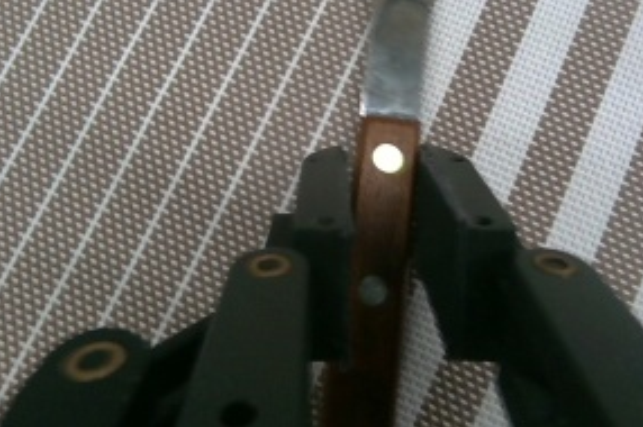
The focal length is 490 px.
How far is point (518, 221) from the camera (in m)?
0.11
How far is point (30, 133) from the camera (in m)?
0.12
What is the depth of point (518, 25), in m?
0.12
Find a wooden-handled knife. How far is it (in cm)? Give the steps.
Pixel: (363, 378)
Opposite edges: (358, 157), (414, 163)
Apparent size = sqrt((414 - 358)**2 + (163 - 157)**2) = 56 px
Real size ~ 1.0 cm
Depth = focal length * real size / apparent size = 490 * 1.0 / 56 = 8.8 cm
